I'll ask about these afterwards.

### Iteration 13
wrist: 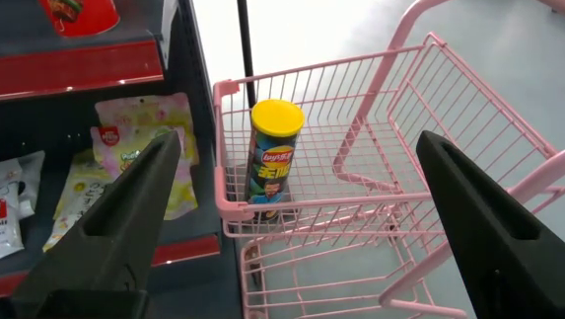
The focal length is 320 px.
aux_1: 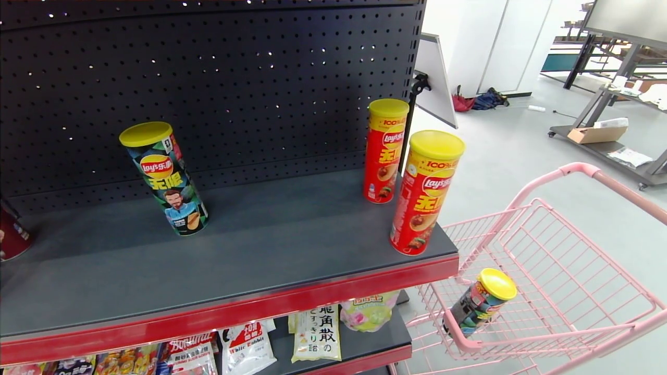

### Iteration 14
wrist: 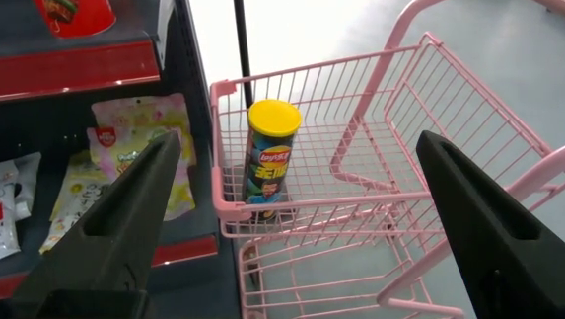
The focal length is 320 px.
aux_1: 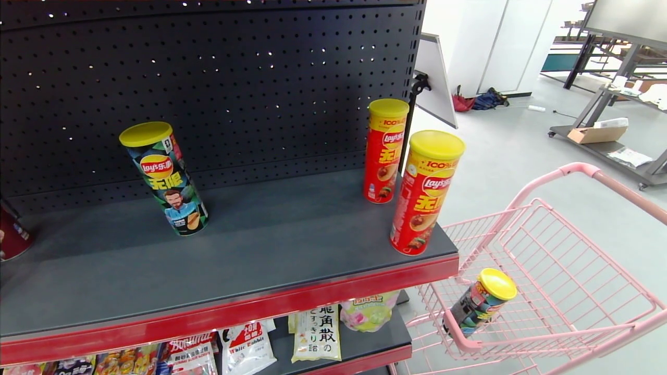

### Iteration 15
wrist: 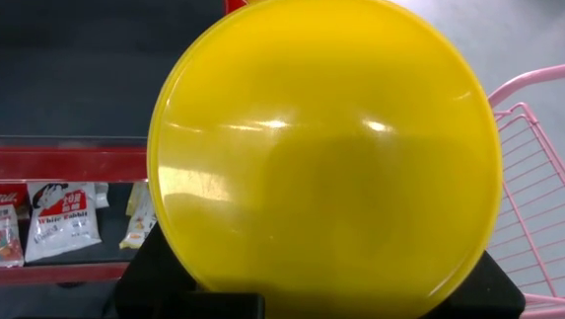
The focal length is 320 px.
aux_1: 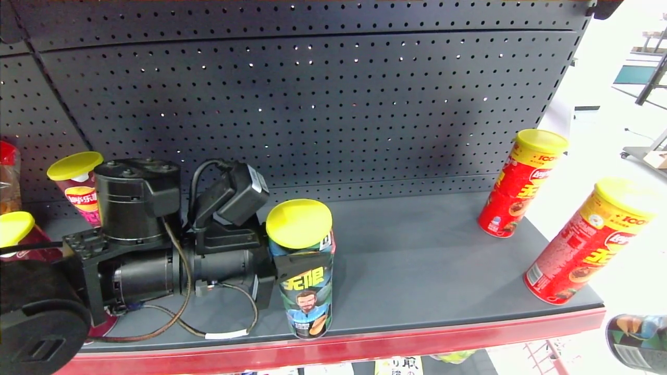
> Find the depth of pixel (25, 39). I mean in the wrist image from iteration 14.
That's 32 cm.
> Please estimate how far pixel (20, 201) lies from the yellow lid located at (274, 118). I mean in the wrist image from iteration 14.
Estimated: 61 cm.
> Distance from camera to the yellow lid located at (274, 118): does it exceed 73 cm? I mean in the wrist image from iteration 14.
no
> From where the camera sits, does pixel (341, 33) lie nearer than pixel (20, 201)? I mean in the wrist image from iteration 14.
no
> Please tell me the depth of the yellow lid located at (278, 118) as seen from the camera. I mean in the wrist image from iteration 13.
Maybe 41 cm.
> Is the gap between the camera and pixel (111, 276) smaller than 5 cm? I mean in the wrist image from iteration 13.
no
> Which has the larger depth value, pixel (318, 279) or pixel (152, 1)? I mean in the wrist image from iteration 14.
Pixel (318, 279) is farther.
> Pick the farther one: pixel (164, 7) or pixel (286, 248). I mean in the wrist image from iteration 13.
Pixel (286, 248), by depth.
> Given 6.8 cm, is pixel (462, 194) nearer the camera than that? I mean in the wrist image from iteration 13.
no
